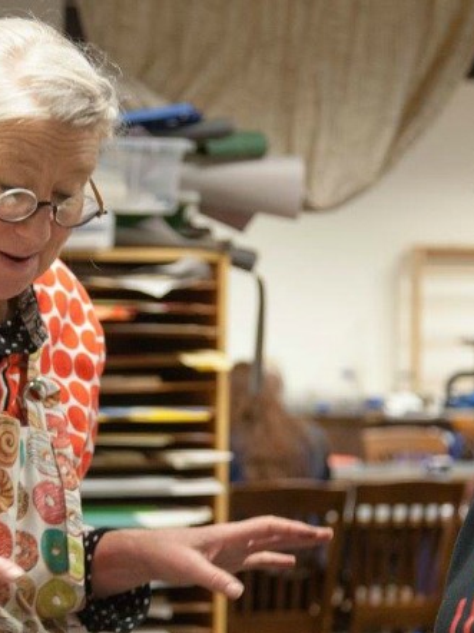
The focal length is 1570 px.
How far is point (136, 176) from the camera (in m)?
3.71
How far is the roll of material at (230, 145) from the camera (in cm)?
396.3
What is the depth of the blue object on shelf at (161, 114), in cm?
377.1
